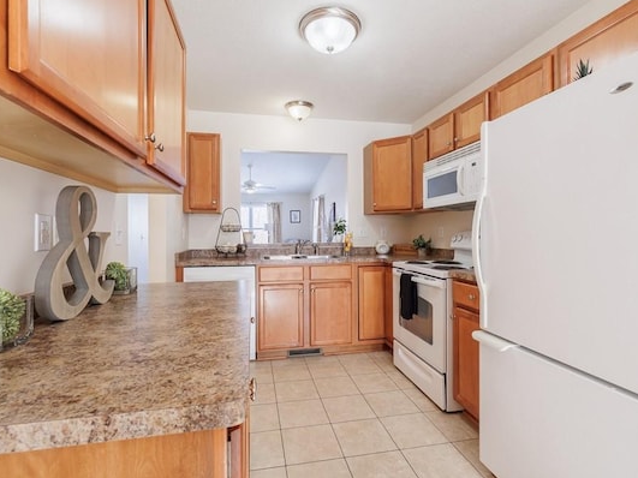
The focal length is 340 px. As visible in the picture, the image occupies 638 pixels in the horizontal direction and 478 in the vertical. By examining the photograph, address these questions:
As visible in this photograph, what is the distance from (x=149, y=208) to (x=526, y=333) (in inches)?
97.5

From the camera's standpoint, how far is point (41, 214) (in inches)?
42.8

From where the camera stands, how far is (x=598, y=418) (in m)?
1.02

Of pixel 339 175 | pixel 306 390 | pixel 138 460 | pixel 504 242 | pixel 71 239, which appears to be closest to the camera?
pixel 138 460

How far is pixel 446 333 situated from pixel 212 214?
8.07ft

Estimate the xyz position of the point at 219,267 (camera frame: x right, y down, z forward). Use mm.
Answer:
(-866, 244, 2913)

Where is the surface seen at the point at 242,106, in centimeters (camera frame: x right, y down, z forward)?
(-76, -131, 329)

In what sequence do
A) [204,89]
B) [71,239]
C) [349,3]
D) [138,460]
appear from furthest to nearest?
[204,89], [349,3], [71,239], [138,460]

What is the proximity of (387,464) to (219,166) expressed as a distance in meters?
2.69

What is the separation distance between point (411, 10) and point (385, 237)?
2356 mm

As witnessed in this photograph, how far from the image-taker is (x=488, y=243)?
146cm

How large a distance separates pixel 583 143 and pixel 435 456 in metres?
1.57

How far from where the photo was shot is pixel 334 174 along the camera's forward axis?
576 centimetres

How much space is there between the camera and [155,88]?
1.06 metres

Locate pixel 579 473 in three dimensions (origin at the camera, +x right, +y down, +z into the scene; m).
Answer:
(0.84, 0.75, 1.08)

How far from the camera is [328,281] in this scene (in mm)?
3138

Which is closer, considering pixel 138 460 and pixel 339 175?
pixel 138 460

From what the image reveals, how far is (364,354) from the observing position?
10.3ft

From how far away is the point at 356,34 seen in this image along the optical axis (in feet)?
6.67

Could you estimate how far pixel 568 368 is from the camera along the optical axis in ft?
3.69

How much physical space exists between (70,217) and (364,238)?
308cm

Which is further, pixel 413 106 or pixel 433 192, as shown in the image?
pixel 413 106

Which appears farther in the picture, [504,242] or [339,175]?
[339,175]
